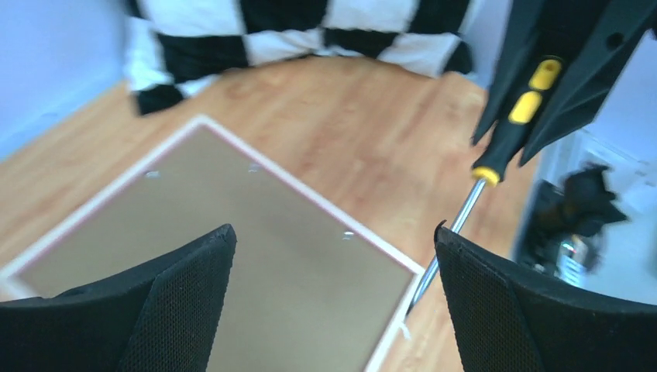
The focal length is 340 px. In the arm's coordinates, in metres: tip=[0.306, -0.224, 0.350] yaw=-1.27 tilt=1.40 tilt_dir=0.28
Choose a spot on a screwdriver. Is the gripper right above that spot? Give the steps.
Screwdriver: at (530, 93)
Going straight down, the gripper lands at: (294, 328)
Offset right in the picture ≈ 0.119 m
Offset up in the picture ≈ 0.096 m
Picture right, in the arm's axes = (cos(yaw), sin(yaw)) = (cos(-1.27), sin(-1.27)) = (0.296, -0.955)
Picture up, in the arm's axes = (-sin(yaw), cos(yaw)) = (0.955, 0.296)
Move = offset right × picture right + offset up × picture up = 0.119 × (0.296, -0.955) + 0.096 × (0.955, 0.296) = (0.127, -0.085) m
Goal = tip + move = (0.306, -0.224) + (0.127, -0.085) = (0.433, -0.309) m
Distance to move = √(0.127² + (-0.085)²) = 0.153 m
Lined up (within 0.02 m)? 0.153 ≥ 0.02, so no
